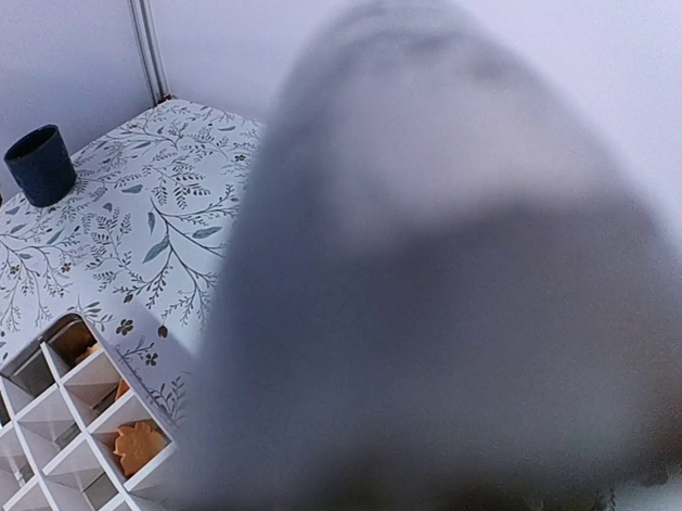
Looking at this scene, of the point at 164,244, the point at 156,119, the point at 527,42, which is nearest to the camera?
the point at 527,42

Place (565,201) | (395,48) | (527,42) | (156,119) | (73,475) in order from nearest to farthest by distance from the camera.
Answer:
(73,475), (565,201), (527,42), (395,48), (156,119)

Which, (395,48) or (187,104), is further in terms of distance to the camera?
(187,104)

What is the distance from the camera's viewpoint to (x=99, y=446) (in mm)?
164

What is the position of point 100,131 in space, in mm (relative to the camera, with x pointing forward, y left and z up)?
(563, 450, 230)

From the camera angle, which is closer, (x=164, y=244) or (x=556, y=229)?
(x=556, y=229)

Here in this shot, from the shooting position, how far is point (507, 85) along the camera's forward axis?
25.2 centimetres

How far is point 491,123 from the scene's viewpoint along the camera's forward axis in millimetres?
247

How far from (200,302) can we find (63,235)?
22.8cm

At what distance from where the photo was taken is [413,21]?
1.018ft

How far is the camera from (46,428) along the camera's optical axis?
0.174 m

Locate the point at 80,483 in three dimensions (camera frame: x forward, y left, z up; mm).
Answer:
(166, 169, -147)

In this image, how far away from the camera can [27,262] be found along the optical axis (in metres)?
0.326

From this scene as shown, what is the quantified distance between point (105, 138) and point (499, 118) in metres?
0.591

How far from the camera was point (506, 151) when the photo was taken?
239mm

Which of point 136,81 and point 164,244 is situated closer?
point 164,244

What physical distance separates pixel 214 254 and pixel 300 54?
0.276 metres

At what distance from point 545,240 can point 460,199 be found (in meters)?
0.064

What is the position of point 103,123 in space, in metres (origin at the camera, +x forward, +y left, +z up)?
(0.562, 0.444, 0.246)

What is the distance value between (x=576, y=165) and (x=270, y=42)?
402mm

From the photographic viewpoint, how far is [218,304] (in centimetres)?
28.7

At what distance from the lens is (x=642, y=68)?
218 millimetres

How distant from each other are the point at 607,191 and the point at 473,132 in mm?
115
